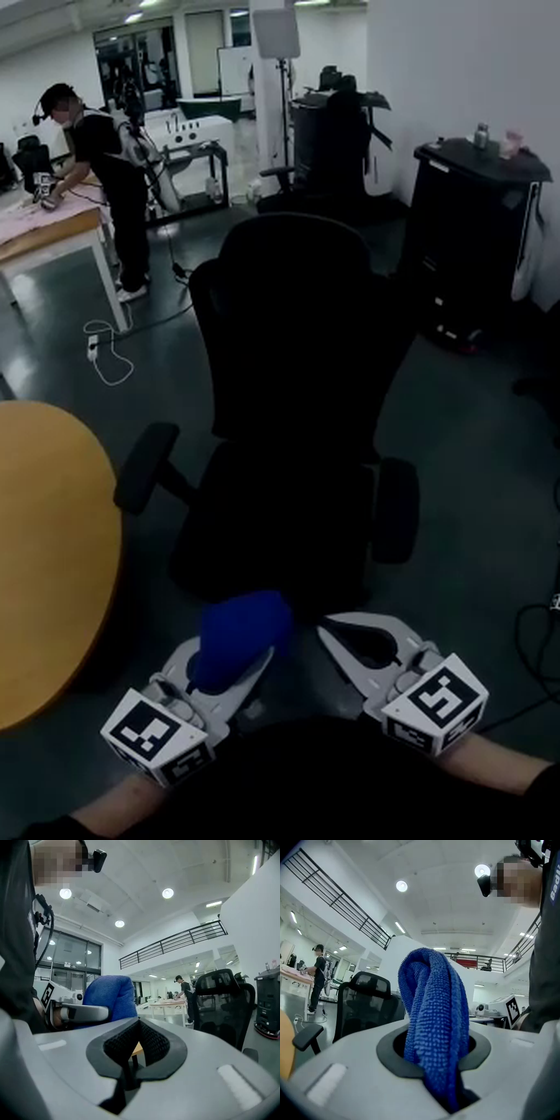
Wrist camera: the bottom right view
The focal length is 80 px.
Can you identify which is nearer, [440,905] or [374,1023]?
[374,1023]

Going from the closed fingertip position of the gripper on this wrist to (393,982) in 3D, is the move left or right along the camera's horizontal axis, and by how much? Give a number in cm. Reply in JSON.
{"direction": "left", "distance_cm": 98.9}

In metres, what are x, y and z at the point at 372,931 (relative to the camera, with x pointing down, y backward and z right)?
(-2.034, -2.981, -2.084)

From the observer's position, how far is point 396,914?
3682 mm

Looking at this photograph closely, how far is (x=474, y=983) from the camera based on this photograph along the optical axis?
1.925 meters

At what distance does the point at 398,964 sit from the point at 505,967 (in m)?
4.731

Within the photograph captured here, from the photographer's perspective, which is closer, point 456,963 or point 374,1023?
point 374,1023

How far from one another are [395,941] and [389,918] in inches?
84.26

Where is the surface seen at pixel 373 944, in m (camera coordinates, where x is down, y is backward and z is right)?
(-1.502, -3.175, -2.035)

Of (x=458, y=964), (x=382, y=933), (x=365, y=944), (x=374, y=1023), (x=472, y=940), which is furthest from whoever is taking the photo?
(x=472, y=940)

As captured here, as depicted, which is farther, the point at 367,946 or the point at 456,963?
the point at 367,946

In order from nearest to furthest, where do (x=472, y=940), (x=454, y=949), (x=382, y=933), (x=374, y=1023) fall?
1. (x=374, y=1023)
2. (x=382, y=933)
3. (x=472, y=940)
4. (x=454, y=949)

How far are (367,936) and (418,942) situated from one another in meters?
2.157

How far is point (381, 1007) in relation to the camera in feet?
2.181

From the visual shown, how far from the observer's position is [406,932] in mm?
5219

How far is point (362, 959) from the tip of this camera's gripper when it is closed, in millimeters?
3052

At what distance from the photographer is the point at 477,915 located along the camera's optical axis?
2.878 metres

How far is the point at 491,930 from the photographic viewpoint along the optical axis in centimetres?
318.6

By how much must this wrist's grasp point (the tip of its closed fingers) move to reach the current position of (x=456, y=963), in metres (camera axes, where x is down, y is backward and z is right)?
(-0.531, -2.145, 1.067)

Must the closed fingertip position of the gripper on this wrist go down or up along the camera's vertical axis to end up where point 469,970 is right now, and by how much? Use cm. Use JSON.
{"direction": "up", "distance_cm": 31.9}

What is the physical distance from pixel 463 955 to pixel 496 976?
1899 millimetres

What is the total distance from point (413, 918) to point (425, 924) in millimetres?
930

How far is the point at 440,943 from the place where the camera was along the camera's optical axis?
244.60 inches

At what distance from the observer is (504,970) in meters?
2.633

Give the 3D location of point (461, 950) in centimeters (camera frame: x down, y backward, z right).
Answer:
(-242.1, -585.8, 328.9)

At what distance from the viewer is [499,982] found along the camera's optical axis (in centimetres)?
267.1

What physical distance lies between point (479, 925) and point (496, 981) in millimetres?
3271
